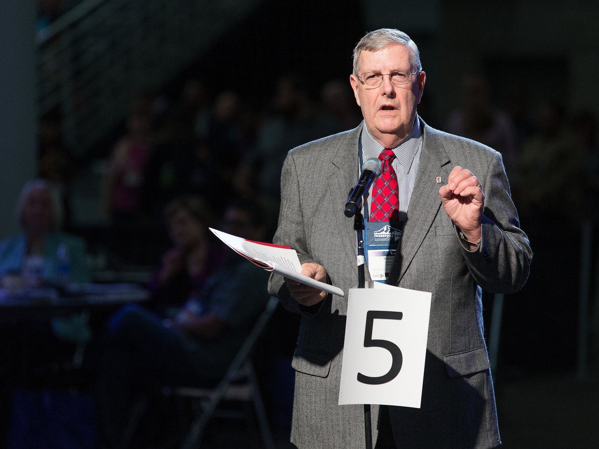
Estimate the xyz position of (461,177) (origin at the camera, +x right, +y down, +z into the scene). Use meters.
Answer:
(0.37, -0.11, 3.83)

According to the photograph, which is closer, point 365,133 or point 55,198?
point 365,133

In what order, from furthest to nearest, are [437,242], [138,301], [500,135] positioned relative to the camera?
[500,135]
[138,301]
[437,242]

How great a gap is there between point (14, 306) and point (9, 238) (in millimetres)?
2790

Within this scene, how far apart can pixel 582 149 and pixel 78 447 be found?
673cm

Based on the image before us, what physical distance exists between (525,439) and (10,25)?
480 cm

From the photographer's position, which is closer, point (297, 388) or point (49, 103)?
point (297, 388)

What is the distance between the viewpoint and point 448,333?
4.24 metres

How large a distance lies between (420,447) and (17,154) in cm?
873

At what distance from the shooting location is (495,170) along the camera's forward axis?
4.39m

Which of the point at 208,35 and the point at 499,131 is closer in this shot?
the point at 499,131

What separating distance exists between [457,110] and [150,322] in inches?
485

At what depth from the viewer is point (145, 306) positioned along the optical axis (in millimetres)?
11230

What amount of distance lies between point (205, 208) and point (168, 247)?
321 cm

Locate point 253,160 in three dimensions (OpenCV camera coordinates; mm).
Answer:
(-418, -585, 15444)

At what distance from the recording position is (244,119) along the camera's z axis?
1714 centimetres

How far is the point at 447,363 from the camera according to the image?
13.9 ft

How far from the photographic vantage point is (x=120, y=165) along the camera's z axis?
52.3 ft

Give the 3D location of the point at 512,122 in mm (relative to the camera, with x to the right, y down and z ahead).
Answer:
(2261, -1082, 17838)

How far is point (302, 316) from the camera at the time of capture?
4.39 meters

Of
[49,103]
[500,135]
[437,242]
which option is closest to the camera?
[437,242]

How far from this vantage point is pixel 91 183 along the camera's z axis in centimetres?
1913

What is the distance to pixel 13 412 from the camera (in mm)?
9650
